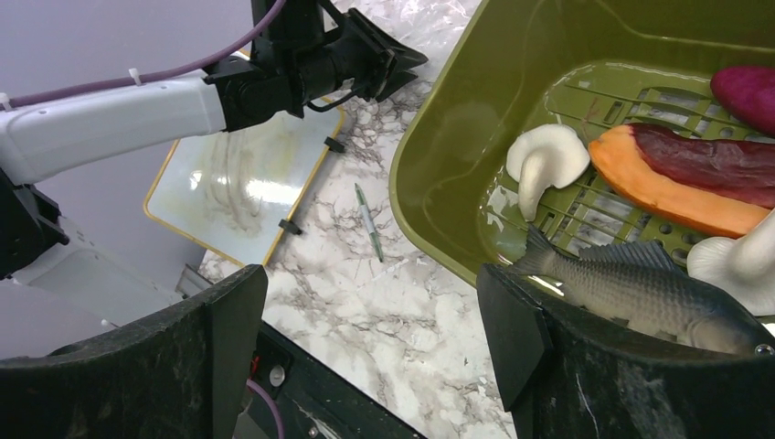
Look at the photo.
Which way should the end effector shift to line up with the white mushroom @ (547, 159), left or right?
Right.
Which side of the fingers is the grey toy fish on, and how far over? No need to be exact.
193 millimeters to the right.
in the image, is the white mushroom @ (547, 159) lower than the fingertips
No.
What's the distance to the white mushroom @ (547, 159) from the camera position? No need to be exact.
378 millimeters.
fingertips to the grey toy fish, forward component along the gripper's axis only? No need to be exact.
81 millimeters.
